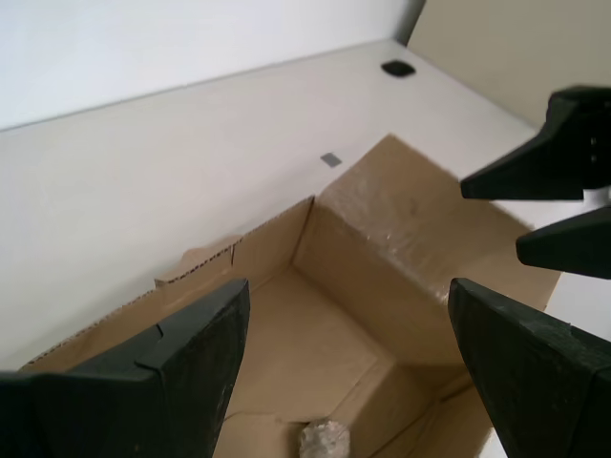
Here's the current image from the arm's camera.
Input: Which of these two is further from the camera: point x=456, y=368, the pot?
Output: not found
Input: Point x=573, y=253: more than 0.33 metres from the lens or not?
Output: no
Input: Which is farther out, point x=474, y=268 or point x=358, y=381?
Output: point x=358, y=381
